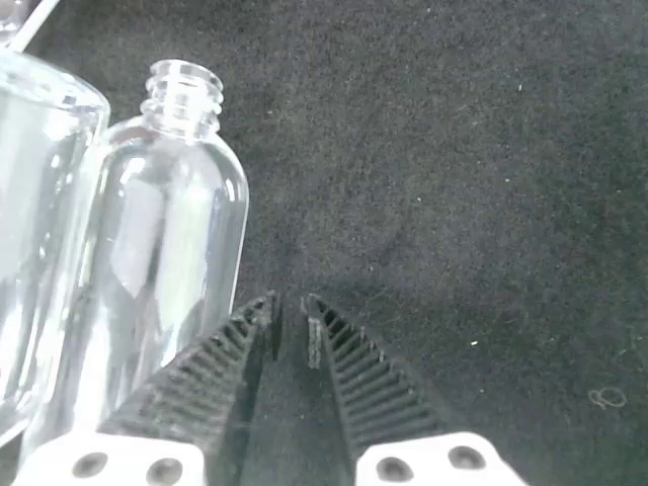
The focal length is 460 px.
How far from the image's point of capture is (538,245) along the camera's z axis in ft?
0.460

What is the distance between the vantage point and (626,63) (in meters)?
0.144

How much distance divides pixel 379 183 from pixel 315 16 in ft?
0.182

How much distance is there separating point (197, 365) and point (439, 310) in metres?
0.075

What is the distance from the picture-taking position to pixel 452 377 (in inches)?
5.43

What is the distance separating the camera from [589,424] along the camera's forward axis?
0.137m

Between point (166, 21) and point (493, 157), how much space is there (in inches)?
4.28

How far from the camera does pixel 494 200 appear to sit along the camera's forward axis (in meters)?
0.141

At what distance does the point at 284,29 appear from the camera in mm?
142

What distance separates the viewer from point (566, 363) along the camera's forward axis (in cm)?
13.8

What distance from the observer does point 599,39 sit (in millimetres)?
144

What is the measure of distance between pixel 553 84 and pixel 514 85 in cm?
1.2

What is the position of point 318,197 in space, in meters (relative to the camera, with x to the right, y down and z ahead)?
(0.000, -0.012, 0.140)

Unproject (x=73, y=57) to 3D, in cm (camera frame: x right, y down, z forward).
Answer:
(-7.4, -5.5, 14.0)

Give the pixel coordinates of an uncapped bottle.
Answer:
(163, 263)
